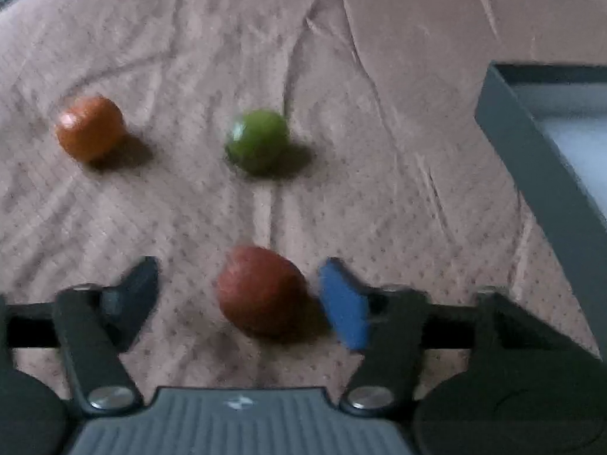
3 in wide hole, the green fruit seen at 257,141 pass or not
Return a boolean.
true
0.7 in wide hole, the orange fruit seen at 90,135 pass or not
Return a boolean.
false
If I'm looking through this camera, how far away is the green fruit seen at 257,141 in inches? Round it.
9
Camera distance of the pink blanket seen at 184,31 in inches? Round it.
13
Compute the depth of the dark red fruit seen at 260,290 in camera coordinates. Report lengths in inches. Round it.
6
